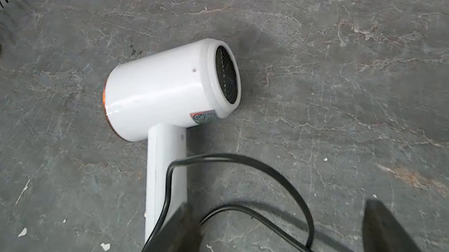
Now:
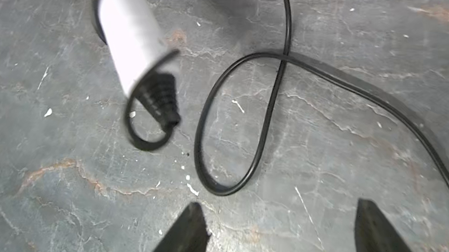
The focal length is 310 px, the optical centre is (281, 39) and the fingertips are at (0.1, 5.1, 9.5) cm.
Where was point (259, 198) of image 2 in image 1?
out of view
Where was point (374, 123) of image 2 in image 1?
out of view
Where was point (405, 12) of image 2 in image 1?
[374, 170]
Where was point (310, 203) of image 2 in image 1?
out of view
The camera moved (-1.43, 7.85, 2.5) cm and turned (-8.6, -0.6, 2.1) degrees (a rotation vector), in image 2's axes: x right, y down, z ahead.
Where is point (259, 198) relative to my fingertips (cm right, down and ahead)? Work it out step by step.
Match in image 1: out of view, so can't triangulate
Estimated depth ≈ 23.9 cm
Right of the camera ≈ -1.6 cm
Down from the camera ≈ 11.4 cm
From the fingertips = (right, down, depth) − fingertips = (-1.6, 11.4, 23.9) − (0.1, 5.1, 9.5) = (-1.7, 6.3, 14.4) cm
Between the fingers? no
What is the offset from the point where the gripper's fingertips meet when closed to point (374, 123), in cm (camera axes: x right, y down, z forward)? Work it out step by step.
Match in image 1: out of view, so can't triangulate
Estimated depth ≈ 22.7 cm
Right of the camera ≈ 6.8 cm
Down from the camera ≈ 5.7 cm
From the fingertips = (right, down, depth) − fingertips = (6.8, 5.7, 22.7) − (0.1, 5.1, 9.5) = (6.7, 0.6, 13.2) cm
Between the fingers? no
